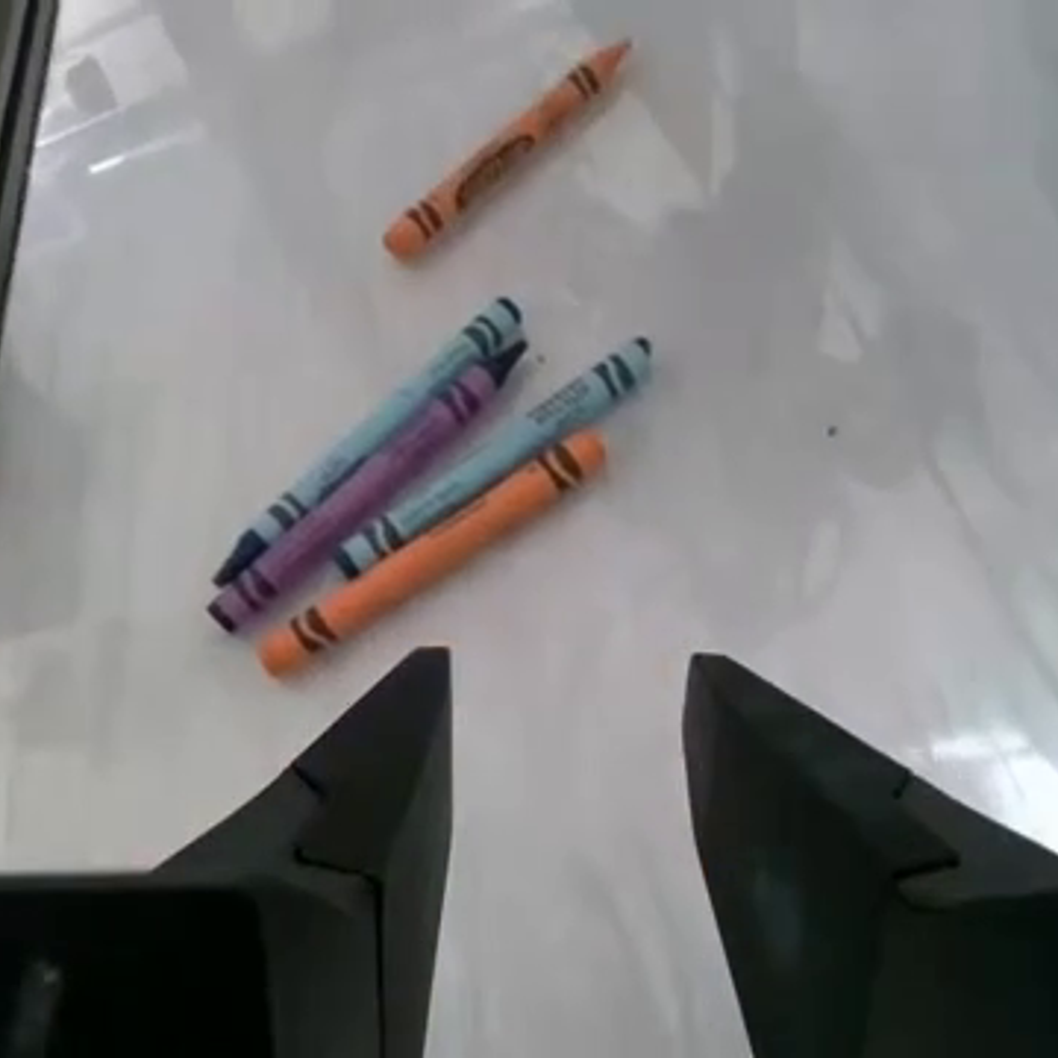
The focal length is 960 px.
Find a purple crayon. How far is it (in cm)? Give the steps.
Location: (295, 556)
Edges: (221, 621), (525, 347)
Span in pixels = sqrt((525 - 221)^2 + (621 - 347)^2) = 409 px
Physical span: about 9.1 cm
Distance from the camera = focal length * physical span / span in pixels = 960 * 9.1 / 409 = 21.4 cm
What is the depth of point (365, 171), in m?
0.275
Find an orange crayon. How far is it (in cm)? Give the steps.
Location: (515, 501)
Edges: (265, 667), (600, 443)
Span in pixels = sqrt((600 - 265)^2 + (667 - 443)^2) = 403 px
Physical span: about 8.2 cm
Distance from the camera = focal length * physical span / span in pixels = 960 * 8.2 / 403 = 19.5 cm
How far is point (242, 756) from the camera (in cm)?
18.9
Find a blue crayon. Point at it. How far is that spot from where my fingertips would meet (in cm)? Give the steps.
Where the fingertips would meet: at (566, 696), depth: about 10.9 cm
Blue crayon: at (489, 327), depth: about 21.9 cm
Forward = object depth - fingertip depth = 21.9 - 10.9 = 11.0 cm
Right of the fingertips: about -0.7 cm
Down from the fingertips: about -6.6 cm
Total distance = sqrt(forward^2 + right^2 + down^2) = sqrt(11.0^2 + (-0.7)^2 + (-6.6)^2) = 12.8 cm
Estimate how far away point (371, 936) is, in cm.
6.6
